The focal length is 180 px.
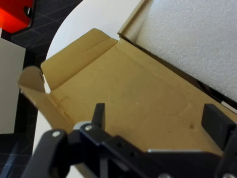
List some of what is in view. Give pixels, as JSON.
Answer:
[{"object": "foam", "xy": [211, 37]}]

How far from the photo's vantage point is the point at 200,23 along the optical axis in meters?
0.193

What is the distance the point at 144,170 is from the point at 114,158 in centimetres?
1.8

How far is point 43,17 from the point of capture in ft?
5.735

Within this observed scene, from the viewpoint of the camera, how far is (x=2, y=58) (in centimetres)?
144.8

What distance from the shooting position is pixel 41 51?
1650 mm

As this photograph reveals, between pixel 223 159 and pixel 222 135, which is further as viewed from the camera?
pixel 222 135

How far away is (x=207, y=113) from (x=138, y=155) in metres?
0.093

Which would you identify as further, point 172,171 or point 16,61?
point 16,61

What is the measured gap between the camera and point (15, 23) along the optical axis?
5.796 feet

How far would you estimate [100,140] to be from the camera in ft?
0.326

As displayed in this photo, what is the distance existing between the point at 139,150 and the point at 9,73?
167.1 cm

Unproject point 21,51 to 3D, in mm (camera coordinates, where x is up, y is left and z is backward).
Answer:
(325, 855, -1599)

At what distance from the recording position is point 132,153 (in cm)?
8.6

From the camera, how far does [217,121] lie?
0.443 ft

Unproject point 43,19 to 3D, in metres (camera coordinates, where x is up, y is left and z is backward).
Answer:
(0.660, 0.712, -1.737)

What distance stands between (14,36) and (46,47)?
1.867ft
